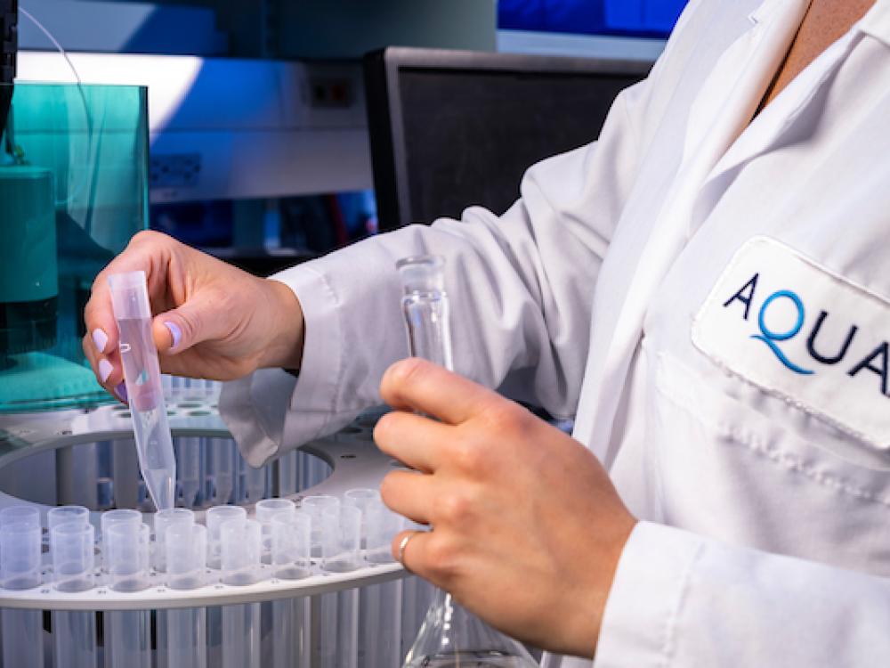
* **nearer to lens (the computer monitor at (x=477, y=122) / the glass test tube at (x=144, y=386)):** glass test tube
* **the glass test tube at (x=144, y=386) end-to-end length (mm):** 123
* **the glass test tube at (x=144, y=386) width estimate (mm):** 18
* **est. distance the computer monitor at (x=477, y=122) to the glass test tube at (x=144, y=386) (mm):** 531
